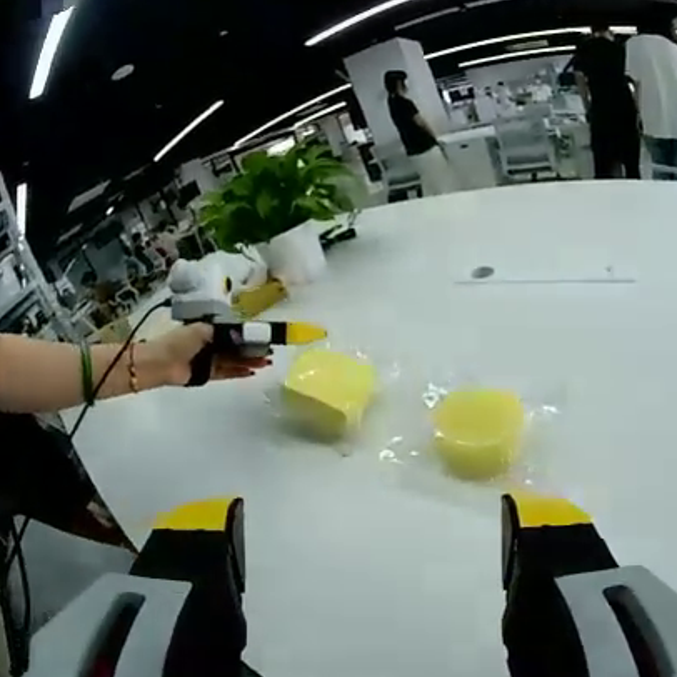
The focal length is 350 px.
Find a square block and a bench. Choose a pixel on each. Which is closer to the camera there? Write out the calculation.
Square block: pixel (327, 394), depth: about 36.0 cm
Bench: pixel (672, 371), depth: about 26.7 cm
Depths: 26.7 < 36.0
Closer to the camera: bench
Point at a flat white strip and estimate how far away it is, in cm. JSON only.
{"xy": [546, 277], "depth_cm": 48.5}
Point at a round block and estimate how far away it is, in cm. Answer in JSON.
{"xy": [476, 431], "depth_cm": 27.5}
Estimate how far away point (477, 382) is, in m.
0.370
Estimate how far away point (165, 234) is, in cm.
488.7
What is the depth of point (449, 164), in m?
2.802
